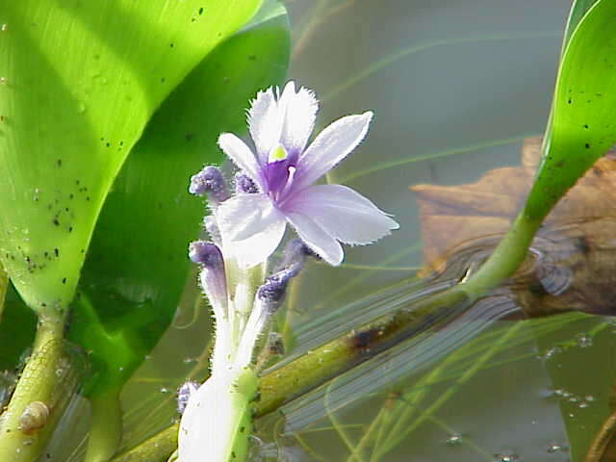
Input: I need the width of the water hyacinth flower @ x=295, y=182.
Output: It measures about 4.3 centimeters.
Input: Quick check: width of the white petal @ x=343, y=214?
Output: Around 1.2 centimeters across.
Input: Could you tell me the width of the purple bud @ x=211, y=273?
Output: Around 0.6 centimeters across.
